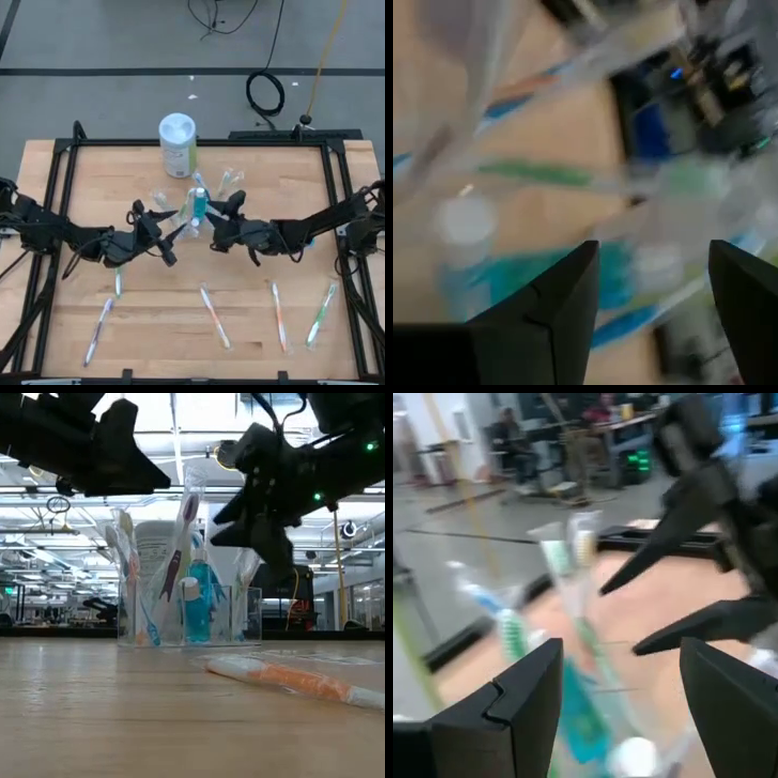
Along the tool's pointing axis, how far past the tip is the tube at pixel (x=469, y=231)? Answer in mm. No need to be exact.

107 millimeters.

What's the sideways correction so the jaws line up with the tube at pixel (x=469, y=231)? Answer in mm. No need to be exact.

Left: 109 millimeters.

